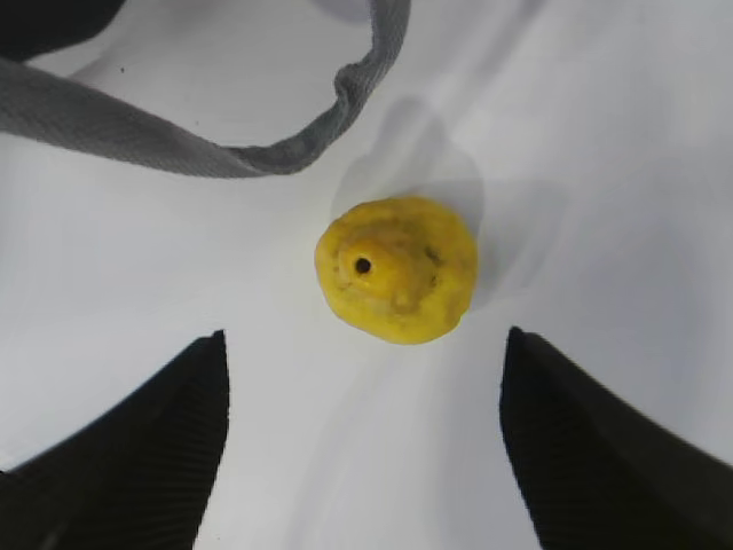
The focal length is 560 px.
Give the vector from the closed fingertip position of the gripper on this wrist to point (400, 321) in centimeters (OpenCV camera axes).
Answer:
(1.4, 0.3, 11.2)

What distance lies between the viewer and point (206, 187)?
292 millimetres

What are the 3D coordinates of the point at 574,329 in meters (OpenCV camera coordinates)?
(0.108, 0.040, 0.298)

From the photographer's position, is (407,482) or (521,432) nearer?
(521,432)

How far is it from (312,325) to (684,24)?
230mm

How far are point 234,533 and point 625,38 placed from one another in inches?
12.76

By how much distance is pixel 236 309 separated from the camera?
29.7cm

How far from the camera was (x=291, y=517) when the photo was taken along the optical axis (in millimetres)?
307

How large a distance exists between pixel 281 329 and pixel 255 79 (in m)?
0.130

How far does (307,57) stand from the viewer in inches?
11.29

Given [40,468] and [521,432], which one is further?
[521,432]

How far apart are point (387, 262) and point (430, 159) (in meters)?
0.103

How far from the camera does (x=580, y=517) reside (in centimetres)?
8.4

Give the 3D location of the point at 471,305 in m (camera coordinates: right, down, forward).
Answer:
(0.054, 0.027, 0.297)

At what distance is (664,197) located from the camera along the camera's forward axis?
28.1 cm

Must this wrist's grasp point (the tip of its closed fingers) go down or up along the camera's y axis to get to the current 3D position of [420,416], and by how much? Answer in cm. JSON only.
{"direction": "down", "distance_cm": 6.2}

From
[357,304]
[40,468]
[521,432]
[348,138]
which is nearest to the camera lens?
[40,468]

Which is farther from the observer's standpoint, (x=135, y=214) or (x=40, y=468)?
(x=135, y=214)

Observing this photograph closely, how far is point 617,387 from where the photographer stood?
11.84 inches

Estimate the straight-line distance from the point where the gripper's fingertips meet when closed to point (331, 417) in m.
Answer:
0.192

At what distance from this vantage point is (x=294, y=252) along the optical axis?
0.967 feet

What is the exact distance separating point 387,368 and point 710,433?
17.6 centimetres

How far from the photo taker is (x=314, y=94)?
28.7 centimetres

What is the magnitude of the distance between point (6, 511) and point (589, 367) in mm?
286

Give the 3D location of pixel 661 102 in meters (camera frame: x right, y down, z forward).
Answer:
(0.141, -0.073, 0.273)

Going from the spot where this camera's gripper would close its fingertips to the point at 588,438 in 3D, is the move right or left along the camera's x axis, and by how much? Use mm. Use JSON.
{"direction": "right", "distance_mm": 33}

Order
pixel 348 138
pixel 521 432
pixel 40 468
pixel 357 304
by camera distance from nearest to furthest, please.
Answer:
pixel 40 468, pixel 521 432, pixel 357 304, pixel 348 138
